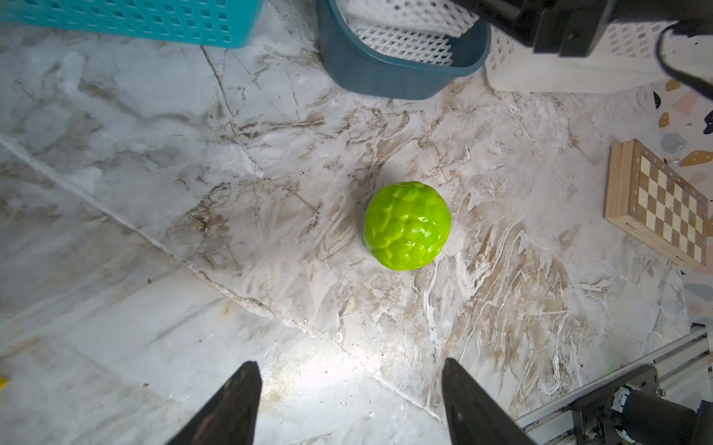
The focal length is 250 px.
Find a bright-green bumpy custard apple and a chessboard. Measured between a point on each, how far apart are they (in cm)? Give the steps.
Bright-green bumpy custard apple: pixel (407, 220), depth ~ 19.2 cm
Chessboard: pixel (637, 212), depth ~ 36.9 cm
Offset in the image plane ~ 38.0 cm
Depth offset = 36.9 - 19.2 = 17.7 cm
Distance = sqrt(offset in the image plane**2 + depth offset**2) = sqrt(38.0**2 + 17.7**2) = 41.9 cm
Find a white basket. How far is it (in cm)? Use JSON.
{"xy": [565, 75], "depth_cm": 27.8}
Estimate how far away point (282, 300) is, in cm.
21.7
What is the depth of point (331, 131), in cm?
24.5
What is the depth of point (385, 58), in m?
0.193
